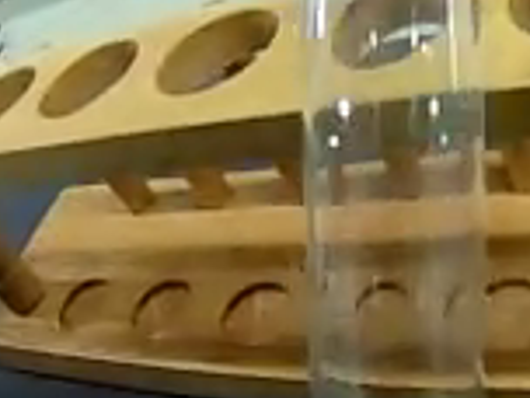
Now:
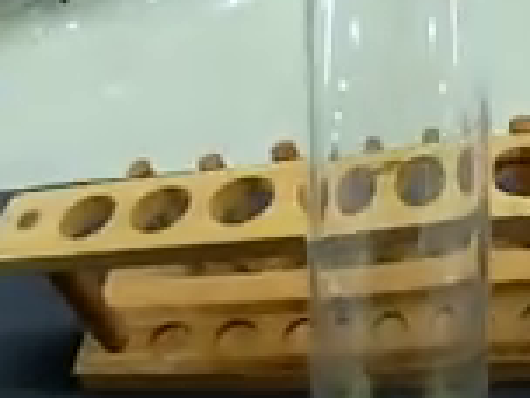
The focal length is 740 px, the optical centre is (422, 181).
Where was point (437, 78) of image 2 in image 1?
moved
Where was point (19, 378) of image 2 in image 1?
out of view
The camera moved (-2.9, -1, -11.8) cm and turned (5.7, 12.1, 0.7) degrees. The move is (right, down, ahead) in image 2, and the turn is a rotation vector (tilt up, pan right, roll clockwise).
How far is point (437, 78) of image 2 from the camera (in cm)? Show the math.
Match in image 1: it moved, so can't triangulate
Depth by eye ≈ 8.2 cm
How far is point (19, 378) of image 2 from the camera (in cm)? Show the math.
Match in image 1: out of view, so can't triangulate
Depth by eye ≈ 29.3 cm
